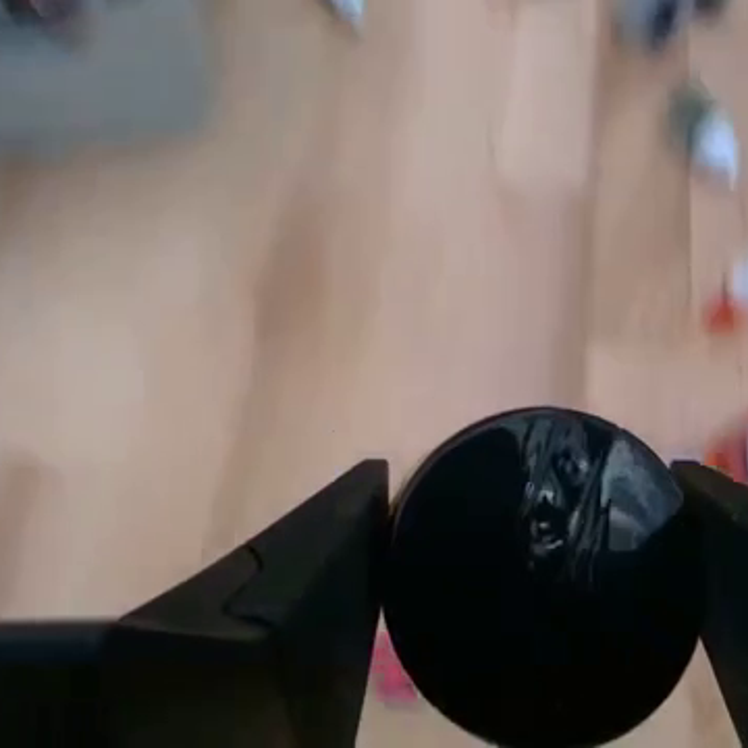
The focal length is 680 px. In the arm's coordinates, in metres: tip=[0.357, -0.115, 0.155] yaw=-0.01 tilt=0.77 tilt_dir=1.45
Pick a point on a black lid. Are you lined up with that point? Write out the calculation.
Black lid: at (541, 549)
Where the gripper would land, going straight down: (535, 497)
Gap right in the picture ≈ -0.003 m
Gap up in the picture ≈ -0.012 m
Picture right, in the arm's axes = (cos(yaw), sin(yaw)) = (cos(-0.01), sin(-0.01)) = (1.000, -0.010)
Picture up, in the arm's axes = (-sin(yaw), cos(yaw)) = (0.010, 1.000)
Move = gap right × picture right + gap up × picture up = -0.003 × (1.000, -0.010) + (-0.012) × (0.010, 1.000) = (-0.003, -0.012) m
Target = tip + move = (0.357, -0.115) + (-0.003, -0.012) = (0.354, -0.127) m
Distance to move = √((-0.003)² + (-0.012)²) = 0.012 m
Lined up (within 0.02 m)? 0.012 < 0.02, so yes
